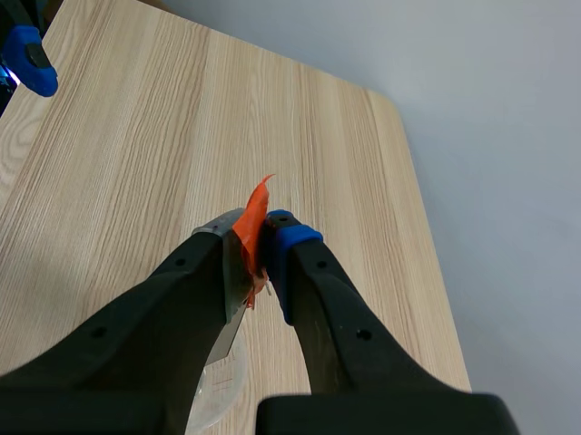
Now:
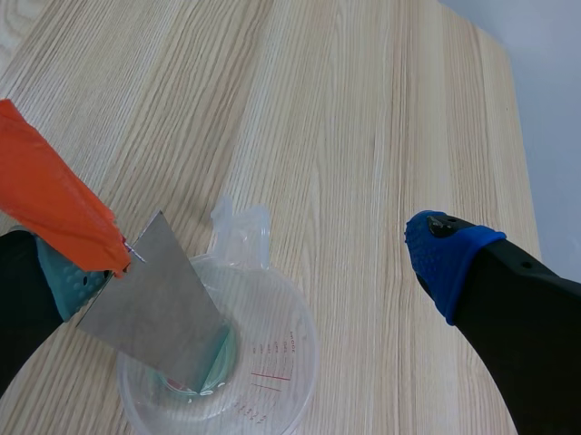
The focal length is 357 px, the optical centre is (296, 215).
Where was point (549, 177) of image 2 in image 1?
[452, 194]
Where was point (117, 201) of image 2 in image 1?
[100, 279]
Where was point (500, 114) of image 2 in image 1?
[394, 156]
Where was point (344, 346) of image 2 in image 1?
[283, 356]
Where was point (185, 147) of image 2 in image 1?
[145, 230]
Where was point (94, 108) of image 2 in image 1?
[74, 214]
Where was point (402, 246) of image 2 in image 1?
hidden
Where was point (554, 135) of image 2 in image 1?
[446, 162]
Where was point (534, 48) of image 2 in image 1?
[413, 100]
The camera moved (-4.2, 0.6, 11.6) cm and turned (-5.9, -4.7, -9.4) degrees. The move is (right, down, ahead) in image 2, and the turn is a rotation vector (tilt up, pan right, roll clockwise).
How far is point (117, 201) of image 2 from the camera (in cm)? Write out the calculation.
Same point in image 1: (100, 279)
Lens distortion: small
Corrected for the turn = (100, 279) rotated by (5.9, 4.7, 9.4) degrees = (133, 211)
Shift in x = 133 - 117 = 16 px
Pixels from centre = 133 - 296 = -163 px
Depth = (focal length × move right - pixels from centre × move ahead) / shift = (357 × (-4.2) - (-163) × 11.6) / 16 = (-1499.4 - (-1890.8)) / 16 = 391.4 / 16 = 24.5 cm
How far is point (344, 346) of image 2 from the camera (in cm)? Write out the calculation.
Same point in image 1: (283, 356)
Lens distortion: small
Corrected for the turn = (283, 356) rotated by (5.9, 4.7, 9.4) degrees = (293, 313)
Shift in x = 293 - 344 = -51 px
Pixels from centre = 293 - 296 = -3 px
Depth = (focal length × move right - pixels from centre × move ahead) / shift = (357 × (-4.2) - (-3) × 11.6) / (-51) = (-1499.4 - (-34.8)) / (-51) = -1464.6 / (-51) = 28.7 cm
